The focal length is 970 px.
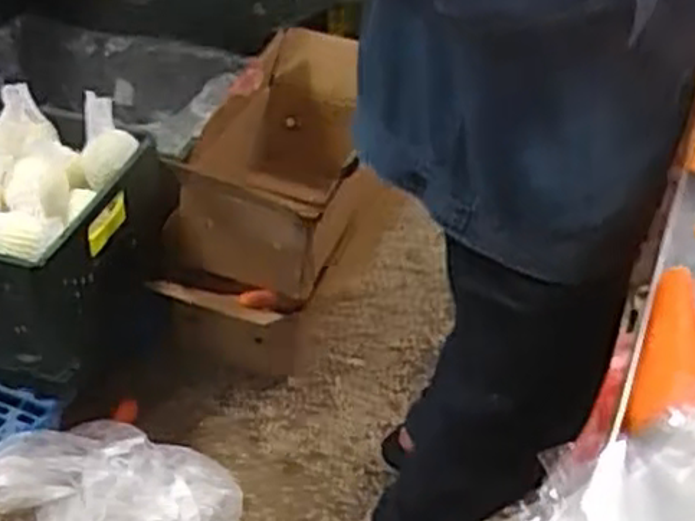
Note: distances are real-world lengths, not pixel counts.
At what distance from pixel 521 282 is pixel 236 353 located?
838mm

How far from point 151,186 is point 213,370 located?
0.398 meters

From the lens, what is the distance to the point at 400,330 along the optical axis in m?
1.913

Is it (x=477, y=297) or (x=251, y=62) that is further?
(x=251, y=62)

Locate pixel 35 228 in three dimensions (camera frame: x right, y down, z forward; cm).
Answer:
(-45.6, -4.9, 137.0)

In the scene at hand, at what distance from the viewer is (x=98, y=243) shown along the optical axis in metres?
1.513

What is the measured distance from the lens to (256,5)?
1823 millimetres

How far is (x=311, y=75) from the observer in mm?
1857

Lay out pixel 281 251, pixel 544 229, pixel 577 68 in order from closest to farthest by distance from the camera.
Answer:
pixel 577 68, pixel 544 229, pixel 281 251

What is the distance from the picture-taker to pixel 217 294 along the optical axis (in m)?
1.663

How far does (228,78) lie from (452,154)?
0.810 m

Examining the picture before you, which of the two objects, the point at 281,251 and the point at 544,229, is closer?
the point at 544,229

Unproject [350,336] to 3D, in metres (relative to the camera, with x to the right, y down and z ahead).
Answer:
(0.001, 0.144, 1.838)

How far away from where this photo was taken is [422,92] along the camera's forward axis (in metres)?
0.915

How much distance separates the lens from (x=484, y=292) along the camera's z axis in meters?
1.046

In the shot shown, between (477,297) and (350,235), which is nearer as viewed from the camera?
(477,297)

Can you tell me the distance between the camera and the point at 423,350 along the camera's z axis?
1.873 meters

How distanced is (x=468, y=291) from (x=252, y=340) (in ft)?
2.514

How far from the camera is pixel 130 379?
1.760 meters

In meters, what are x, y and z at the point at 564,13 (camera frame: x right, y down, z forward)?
(0.157, -0.182, 0.777)

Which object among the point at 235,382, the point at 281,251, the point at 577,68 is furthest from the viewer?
the point at 235,382

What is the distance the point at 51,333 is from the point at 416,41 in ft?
2.765

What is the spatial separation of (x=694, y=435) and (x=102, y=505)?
3.483 ft
